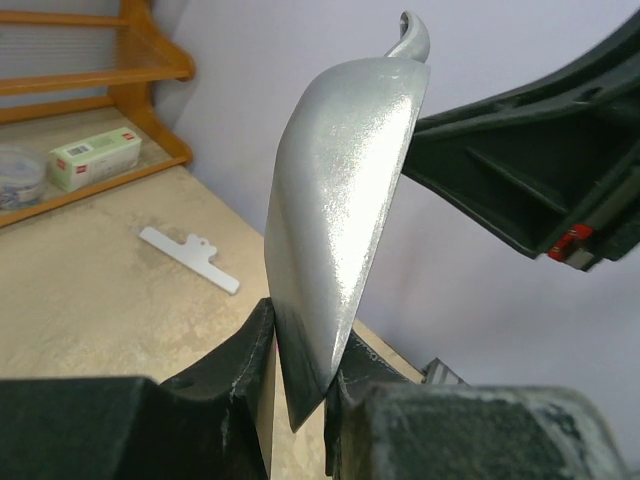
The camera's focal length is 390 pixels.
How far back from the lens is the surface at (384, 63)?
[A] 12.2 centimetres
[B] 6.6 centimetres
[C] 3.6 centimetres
[A]
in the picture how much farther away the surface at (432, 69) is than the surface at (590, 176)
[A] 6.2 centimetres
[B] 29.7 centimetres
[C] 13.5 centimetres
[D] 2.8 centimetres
[B]
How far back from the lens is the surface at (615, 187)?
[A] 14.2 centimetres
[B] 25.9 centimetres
[A]
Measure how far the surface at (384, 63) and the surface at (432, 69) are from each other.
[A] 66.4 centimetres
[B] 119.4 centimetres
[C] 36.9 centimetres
[C]
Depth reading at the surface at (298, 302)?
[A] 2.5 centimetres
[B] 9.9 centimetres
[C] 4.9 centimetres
[B]
